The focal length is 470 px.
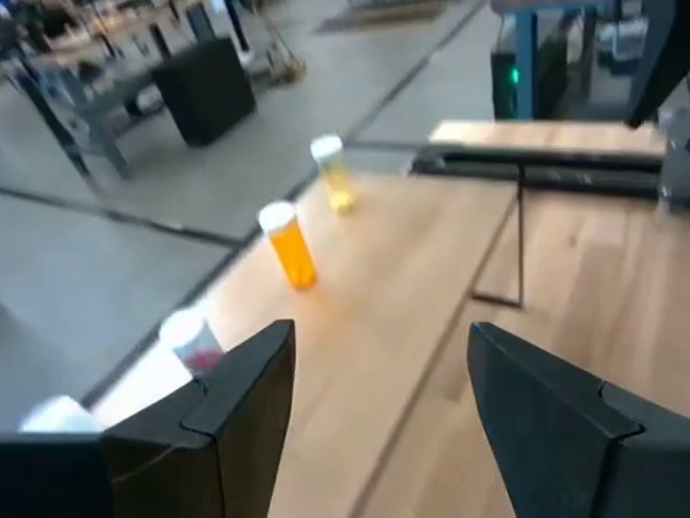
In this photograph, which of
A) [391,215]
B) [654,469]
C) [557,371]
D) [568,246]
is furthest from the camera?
[568,246]

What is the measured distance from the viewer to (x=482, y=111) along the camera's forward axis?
2596 millimetres

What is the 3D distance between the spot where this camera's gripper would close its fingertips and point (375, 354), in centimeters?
18.2

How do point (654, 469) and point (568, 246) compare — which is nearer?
point (654, 469)

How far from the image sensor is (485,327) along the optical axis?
0.332ft

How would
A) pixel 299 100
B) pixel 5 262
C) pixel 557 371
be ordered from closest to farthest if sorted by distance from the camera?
1. pixel 557 371
2. pixel 5 262
3. pixel 299 100

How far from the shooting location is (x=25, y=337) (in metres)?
2.10

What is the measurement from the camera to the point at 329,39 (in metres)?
4.34

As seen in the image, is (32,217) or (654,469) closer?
(654,469)

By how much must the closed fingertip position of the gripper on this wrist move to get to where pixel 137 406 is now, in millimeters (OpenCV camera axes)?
(-146, 76, 192)

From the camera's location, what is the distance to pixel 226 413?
2.47 inches

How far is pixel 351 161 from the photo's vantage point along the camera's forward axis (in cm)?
254.7

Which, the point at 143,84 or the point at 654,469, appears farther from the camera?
the point at 143,84

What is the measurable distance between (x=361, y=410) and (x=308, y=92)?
11.529ft

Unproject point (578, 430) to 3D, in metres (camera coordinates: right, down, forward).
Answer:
(0.033, 0.025, 0.066)

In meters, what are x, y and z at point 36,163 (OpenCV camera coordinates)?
(-2.542, -0.788, 3.831)

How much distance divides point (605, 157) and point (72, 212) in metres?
3.16

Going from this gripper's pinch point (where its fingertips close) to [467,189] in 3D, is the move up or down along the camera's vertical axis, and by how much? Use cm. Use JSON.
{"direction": "up", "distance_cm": 7.8}

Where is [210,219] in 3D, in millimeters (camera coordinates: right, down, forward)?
(-707, -208, 2460)

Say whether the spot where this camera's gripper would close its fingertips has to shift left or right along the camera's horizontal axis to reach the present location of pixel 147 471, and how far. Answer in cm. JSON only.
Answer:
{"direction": "left", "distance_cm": 2.8}

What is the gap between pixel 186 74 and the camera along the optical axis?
2896 mm

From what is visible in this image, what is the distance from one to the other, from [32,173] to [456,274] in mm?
4244

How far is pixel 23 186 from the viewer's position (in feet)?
11.56

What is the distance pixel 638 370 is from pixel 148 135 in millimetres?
3897

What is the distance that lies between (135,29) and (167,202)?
1.20m

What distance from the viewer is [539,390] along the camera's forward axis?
7.5 cm

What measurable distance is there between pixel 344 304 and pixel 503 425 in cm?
24.2
